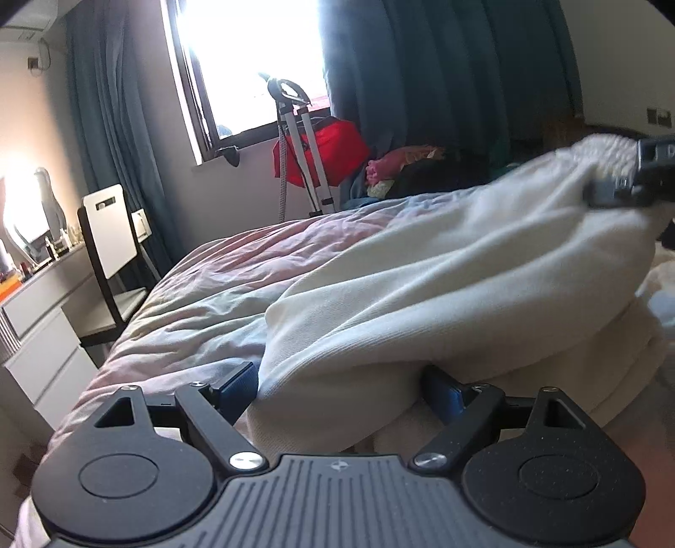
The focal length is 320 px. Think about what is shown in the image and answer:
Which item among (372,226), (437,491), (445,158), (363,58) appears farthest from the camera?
(363,58)

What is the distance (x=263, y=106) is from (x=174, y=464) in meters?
1.828

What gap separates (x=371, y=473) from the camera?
0.057 metres

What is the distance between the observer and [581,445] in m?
0.053

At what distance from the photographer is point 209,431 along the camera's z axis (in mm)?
69

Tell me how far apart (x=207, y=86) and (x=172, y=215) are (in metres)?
0.809

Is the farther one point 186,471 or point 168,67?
point 168,67

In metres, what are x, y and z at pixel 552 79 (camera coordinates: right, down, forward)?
(1.225, -1.221, 1.159)

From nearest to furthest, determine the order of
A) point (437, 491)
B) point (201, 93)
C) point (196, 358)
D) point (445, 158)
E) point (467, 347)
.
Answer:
point (437, 491)
point (467, 347)
point (196, 358)
point (445, 158)
point (201, 93)

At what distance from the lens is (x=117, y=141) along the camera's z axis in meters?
1.314

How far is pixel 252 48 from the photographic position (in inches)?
51.17

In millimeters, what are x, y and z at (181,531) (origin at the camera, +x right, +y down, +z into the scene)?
(-27, 41, 37)

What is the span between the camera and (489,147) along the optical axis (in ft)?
4.543

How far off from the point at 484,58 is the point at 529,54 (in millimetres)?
324

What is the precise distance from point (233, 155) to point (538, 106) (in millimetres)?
1719

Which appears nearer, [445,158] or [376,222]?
[376,222]

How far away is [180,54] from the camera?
1243 mm

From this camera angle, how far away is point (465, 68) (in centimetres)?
118.8

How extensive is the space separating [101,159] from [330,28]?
1.460 metres

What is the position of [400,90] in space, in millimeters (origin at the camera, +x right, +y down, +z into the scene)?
(300, -971, 1265)

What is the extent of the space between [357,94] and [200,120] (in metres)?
0.915

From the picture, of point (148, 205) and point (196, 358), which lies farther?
point (148, 205)

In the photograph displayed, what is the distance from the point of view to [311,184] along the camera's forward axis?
1040 mm
